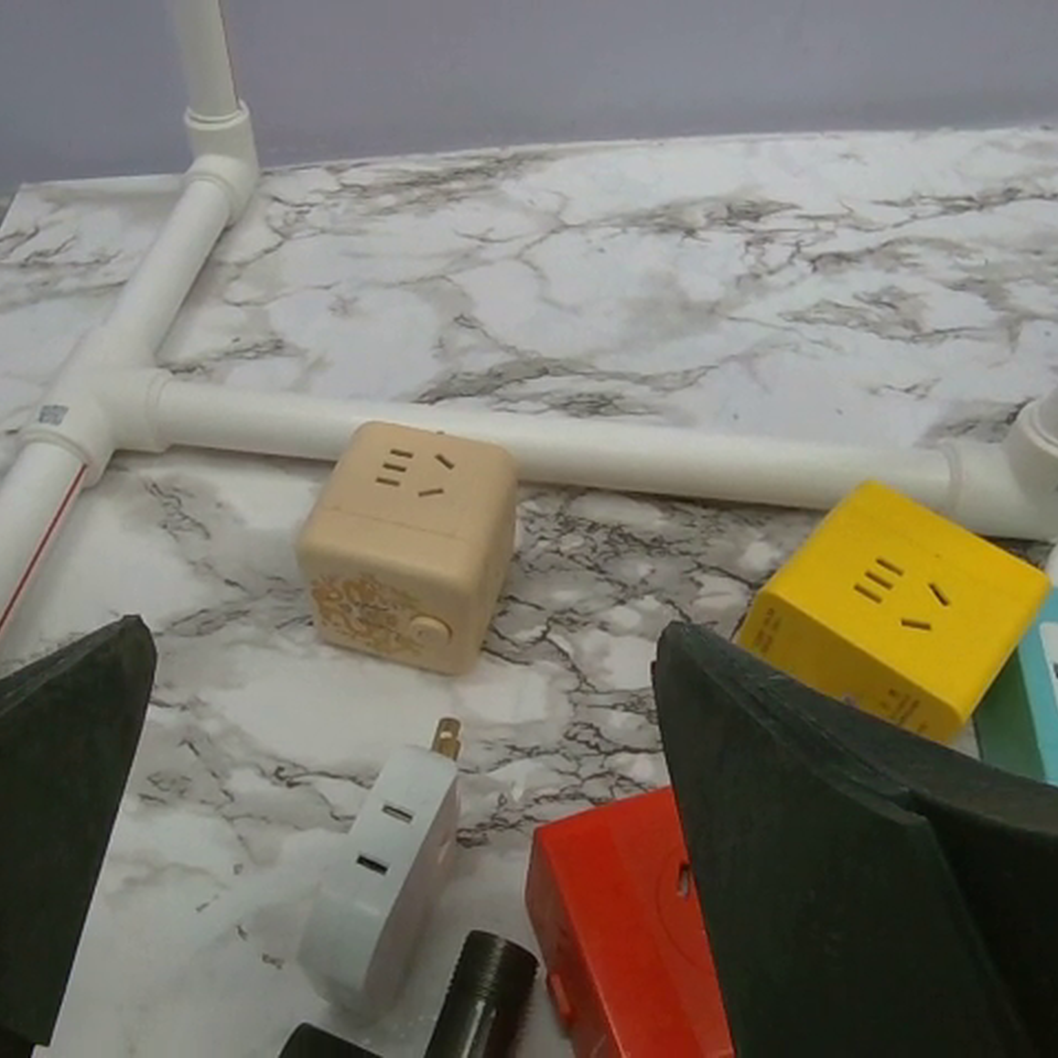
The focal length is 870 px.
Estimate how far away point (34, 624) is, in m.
0.307
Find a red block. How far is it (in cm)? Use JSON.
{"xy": [635, 926], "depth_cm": 18.3}
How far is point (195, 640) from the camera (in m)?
0.301
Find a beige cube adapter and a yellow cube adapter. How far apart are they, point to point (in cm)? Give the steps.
Beige cube adapter: pixel (406, 545), depth ≈ 25.3 cm
Yellow cube adapter: pixel (893, 607), depth ≈ 23.2 cm
Gap in the image plane ≈ 13.4 cm
Depth gap = 25.3 - 23.2 = 2.1 cm
Total distance = √(gap in the image plane² + depth gap²) = √(13.4² + 2.1²) = 13.6 cm
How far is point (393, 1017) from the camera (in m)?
0.225
